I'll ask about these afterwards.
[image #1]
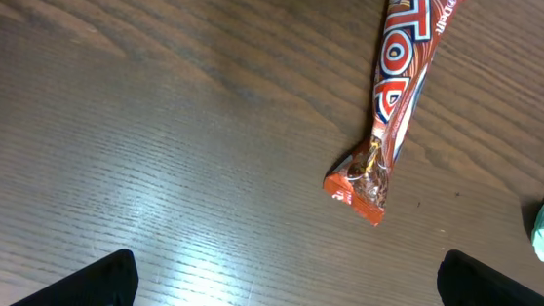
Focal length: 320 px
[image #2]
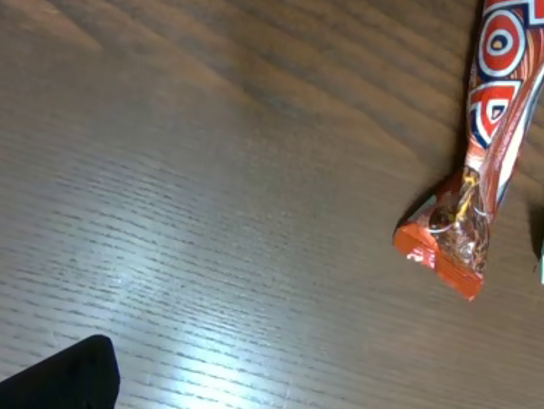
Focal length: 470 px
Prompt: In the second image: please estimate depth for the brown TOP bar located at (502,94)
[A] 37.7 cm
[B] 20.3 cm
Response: B

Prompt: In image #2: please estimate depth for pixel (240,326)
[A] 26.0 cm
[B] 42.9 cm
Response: A

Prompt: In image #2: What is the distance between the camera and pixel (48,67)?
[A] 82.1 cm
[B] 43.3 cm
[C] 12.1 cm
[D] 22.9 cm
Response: D

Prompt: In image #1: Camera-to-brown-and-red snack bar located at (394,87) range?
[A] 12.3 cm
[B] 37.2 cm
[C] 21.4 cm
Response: C

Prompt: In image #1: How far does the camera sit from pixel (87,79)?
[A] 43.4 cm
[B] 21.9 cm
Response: B

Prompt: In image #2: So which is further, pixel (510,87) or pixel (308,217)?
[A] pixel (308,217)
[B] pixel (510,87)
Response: A

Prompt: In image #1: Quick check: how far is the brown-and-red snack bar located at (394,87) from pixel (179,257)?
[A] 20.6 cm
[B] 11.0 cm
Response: A

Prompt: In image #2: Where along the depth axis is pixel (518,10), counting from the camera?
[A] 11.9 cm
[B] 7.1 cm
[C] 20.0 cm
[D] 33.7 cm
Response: C

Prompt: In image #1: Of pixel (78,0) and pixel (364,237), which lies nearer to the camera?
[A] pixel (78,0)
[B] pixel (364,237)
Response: A

